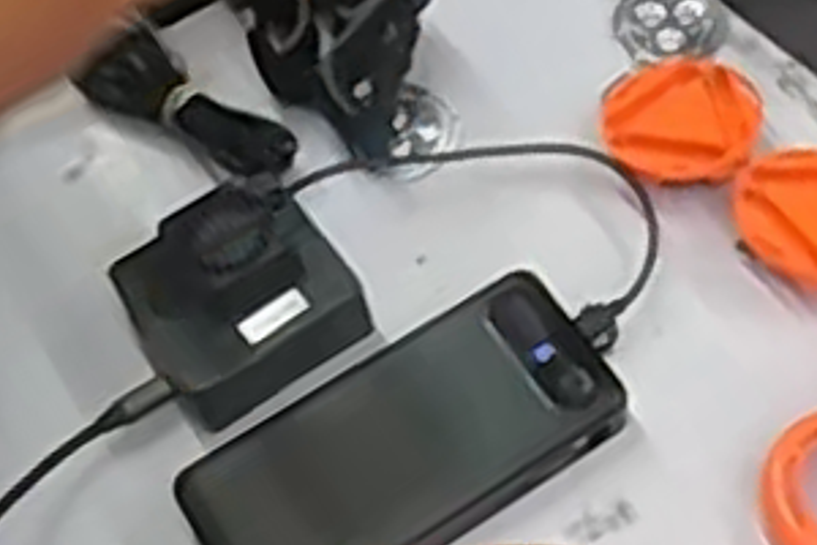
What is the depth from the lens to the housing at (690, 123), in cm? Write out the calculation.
Edge pixels: (598, 123), (763, 123)
Real span across the view ~ 6.8 cm
Span in pixels = 763 - 598 = 165 px
Focal length ~ 1570 px
Depth = focal length * real span / span in pixels = 1570 * 6.8 / 165 = 64.7 cm
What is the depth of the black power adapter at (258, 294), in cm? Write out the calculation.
Edge pixels: (146, 361), (330, 243)
Real span across the view ~ 8.3 cm
Span in pixels = sqrt((330 - 146)**2 + (361 - 243)**2) = 219 px
Depth = focal length * real span / span in pixels = 1570 * 8.3 / 219 = 59.5 cm
